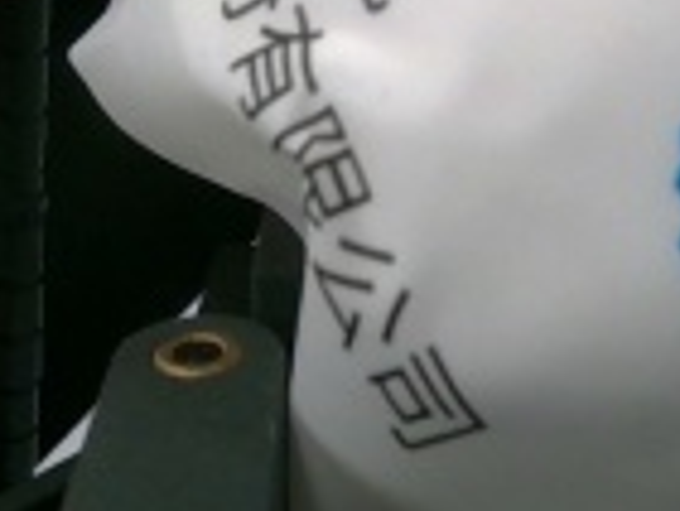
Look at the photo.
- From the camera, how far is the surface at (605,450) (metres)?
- I'd say 0.063 metres.
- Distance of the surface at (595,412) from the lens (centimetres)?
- It's 6.1 centimetres away.
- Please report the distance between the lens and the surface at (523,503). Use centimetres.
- Around 6.8 centimetres.
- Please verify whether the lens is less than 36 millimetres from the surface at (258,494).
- No.
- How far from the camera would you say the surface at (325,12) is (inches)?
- The depth is 2.5 inches.
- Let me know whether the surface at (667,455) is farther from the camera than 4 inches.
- No.
